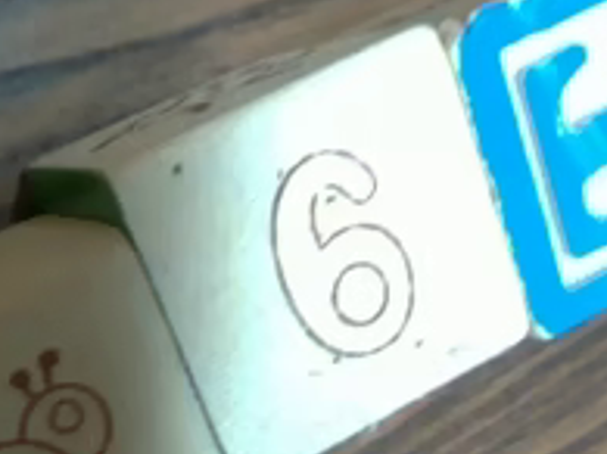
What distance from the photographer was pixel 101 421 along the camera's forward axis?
2.93 inches

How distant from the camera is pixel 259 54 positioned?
0.369ft

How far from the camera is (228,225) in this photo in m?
0.08

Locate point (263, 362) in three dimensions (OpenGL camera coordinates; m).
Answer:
(-0.003, -0.011, -0.082)

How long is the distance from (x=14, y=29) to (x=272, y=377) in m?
0.04

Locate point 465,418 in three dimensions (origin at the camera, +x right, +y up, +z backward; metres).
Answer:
(0.019, -0.024, -0.128)

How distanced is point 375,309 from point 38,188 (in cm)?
3.2

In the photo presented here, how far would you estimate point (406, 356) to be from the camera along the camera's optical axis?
0.287ft

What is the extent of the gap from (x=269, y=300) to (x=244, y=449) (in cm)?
1.2

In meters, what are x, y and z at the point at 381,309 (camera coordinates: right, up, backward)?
(0.006, -0.007, -0.086)

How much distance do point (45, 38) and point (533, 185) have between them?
49 mm

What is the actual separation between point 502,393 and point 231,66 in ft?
0.18

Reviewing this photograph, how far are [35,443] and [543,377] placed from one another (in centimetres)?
7.8

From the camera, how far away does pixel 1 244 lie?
0.264ft

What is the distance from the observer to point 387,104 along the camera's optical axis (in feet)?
0.28

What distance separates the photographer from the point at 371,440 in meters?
0.12

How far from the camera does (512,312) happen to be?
0.09 metres

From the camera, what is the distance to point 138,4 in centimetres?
10.6
